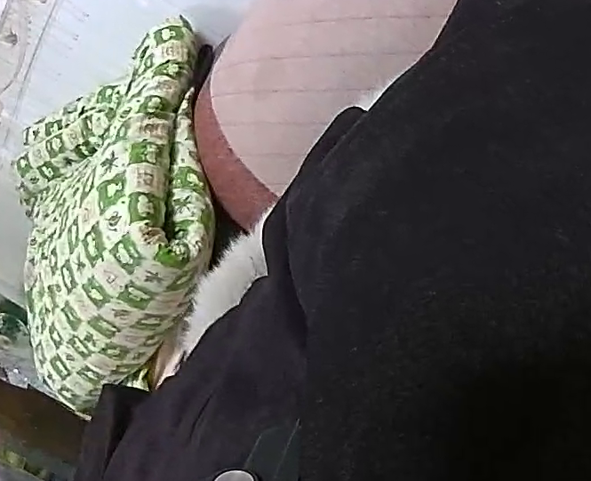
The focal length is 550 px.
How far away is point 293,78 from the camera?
53.3cm

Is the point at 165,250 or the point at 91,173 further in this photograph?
the point at 91,173

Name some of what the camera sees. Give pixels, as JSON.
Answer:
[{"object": "black garment", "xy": [542, 290]}]

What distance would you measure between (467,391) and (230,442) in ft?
0.41

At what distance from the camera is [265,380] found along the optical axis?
174 millimetres

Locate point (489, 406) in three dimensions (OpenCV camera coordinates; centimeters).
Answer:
(2.5, 2.3, 6.8)

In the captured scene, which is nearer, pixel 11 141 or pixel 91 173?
pixel 91 173

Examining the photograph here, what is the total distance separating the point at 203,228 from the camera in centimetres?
60.6

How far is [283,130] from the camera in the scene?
0.56 meters

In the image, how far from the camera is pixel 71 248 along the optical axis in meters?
0.65

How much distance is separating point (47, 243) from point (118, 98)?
9.31 inches

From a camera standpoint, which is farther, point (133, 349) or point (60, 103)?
point (60, 103)

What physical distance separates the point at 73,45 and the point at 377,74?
611mm

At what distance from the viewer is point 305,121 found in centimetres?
54.0

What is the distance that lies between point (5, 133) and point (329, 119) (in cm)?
77.7

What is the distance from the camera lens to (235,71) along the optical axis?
0.60m

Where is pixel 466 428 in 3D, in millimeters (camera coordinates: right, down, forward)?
(22, 26, 69)

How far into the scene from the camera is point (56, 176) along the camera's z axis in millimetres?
894
